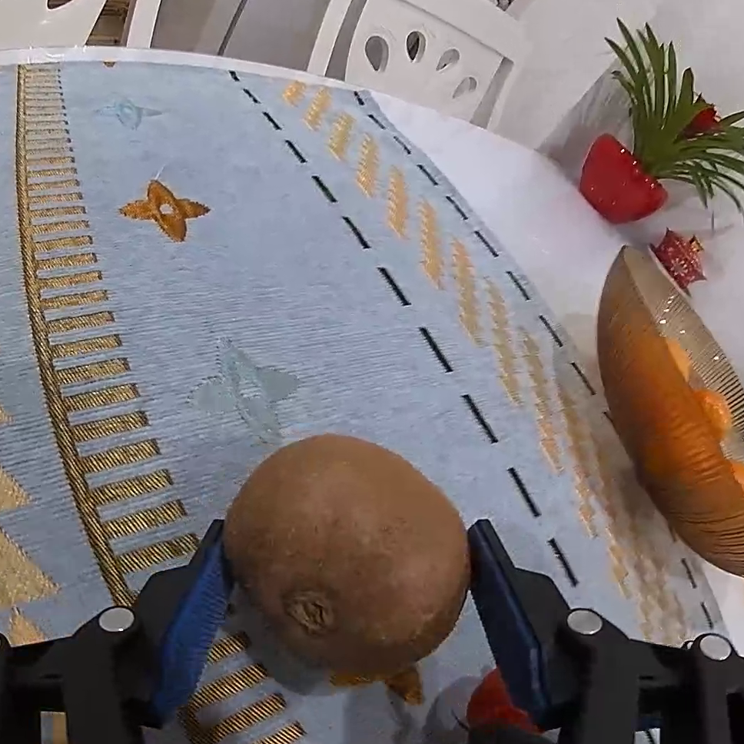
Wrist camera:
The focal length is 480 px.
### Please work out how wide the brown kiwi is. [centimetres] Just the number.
4.9

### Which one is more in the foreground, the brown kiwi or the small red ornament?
brown kiwi

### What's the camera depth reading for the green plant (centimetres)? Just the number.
48.7

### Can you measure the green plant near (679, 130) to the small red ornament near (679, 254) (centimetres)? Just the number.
20.6

